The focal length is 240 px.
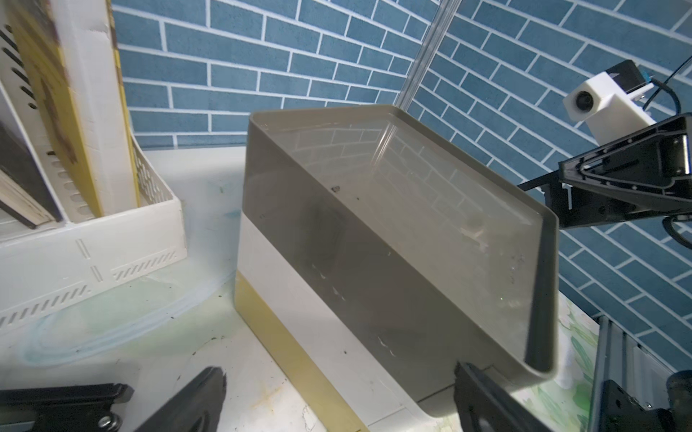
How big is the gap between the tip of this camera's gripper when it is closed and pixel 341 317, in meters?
0.06

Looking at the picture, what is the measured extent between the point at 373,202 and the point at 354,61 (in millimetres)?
546

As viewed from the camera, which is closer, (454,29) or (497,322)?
(497,322)

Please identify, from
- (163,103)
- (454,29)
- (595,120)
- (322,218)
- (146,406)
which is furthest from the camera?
(454,29)

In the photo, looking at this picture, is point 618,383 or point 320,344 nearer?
point 320,344

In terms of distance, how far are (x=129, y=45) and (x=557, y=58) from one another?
2.561 ft

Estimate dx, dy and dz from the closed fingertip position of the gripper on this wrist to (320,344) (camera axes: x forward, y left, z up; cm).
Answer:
(8.9, 1.4, -3.0)

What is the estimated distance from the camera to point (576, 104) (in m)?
0.26

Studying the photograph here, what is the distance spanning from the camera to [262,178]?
15.9 centimetres

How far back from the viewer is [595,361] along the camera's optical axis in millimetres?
452

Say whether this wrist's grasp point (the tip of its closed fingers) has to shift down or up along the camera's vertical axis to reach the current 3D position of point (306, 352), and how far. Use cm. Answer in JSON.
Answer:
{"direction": "down", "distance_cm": 4.6}

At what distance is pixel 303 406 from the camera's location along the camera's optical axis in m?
0.25

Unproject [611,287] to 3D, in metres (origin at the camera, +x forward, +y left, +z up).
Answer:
(0.538, -0.611, -0.115)

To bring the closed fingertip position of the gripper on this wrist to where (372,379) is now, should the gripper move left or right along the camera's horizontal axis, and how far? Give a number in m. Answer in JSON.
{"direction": "right", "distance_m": 0.022}

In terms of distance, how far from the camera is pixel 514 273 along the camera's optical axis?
15.8cm

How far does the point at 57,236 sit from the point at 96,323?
9.2cm

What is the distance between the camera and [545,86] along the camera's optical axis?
534mm

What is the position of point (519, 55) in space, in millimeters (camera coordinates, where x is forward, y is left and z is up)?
(553, -414, 377)

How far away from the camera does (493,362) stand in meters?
0.10

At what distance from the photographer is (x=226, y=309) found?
0.934 feet

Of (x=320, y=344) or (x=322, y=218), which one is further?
(x=320, y=344)

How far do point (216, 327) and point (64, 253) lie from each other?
0.466 ft

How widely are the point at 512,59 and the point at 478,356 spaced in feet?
2.35

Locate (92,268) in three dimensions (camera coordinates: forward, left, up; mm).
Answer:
(230, 234, -32)

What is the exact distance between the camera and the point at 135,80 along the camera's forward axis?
0.37 m

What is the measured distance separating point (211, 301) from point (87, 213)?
0.19 m

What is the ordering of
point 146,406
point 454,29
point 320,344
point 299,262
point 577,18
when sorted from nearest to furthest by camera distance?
1. point 299,262
2. point 320,344
3. point 146,406
4. point 577,18
5. point 454,29
